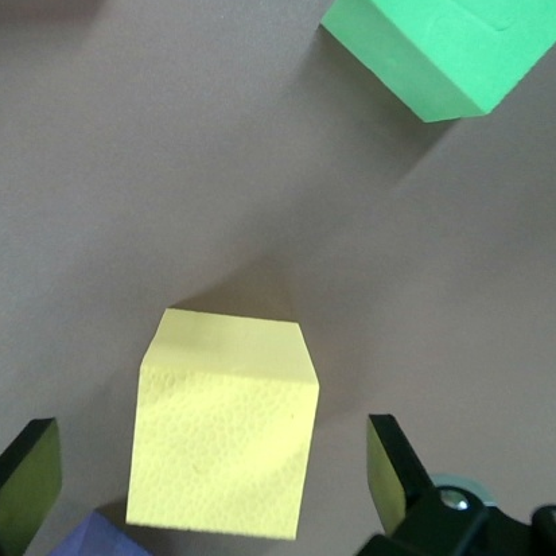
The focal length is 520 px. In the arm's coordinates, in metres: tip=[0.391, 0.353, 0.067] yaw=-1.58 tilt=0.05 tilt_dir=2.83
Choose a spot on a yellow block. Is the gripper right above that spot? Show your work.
Yellow block: pixel (228, 388)
Spot straight below the gripper: (217, 398)
Offset right in the image ≈ 0.004 m
Offset up in the image ≈ 0.003 m
Image right, in the arm's axes = (cos(yaw), sin(yaw)) = (cos(-1.58), sin(-1.58)) = (-0.009, -1.000)
Image up, in the arm's axes = (-sin(yaw), cos(yaw)) = (1.000, -0.009)
Move = offset right × image right + offset up × image up = 0.004 × (-0.009, -1.000) + 0.003 × (1.000, -0.009) = (0.003, -0.004) m
New position = tip + move = (0.391, 0.353) + (0.003, -0.004) = (0.394, 0.349) m
Distance to move = √(0.003² + (-0.004)²) = 0.005 m
Lined up (within 0.02 m)? 0.005 < 0.02, so yes
